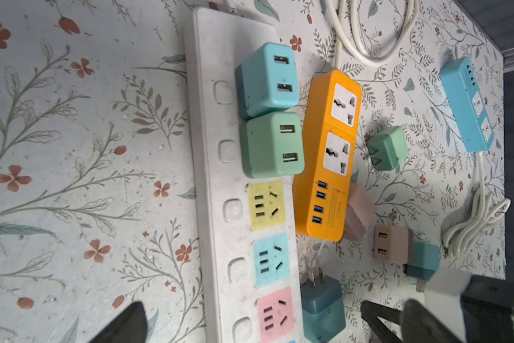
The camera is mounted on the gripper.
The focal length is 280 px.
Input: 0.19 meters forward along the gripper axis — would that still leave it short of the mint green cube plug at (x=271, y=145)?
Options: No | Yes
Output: No
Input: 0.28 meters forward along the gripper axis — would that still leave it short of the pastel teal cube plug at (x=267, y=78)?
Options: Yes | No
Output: No
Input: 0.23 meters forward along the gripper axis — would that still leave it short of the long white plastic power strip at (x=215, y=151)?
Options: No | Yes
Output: No
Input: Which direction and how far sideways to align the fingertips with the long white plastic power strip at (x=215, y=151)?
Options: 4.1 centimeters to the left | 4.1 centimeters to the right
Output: 4.1 centimeters to the left
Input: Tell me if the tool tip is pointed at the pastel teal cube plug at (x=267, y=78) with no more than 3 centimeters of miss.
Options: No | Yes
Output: No
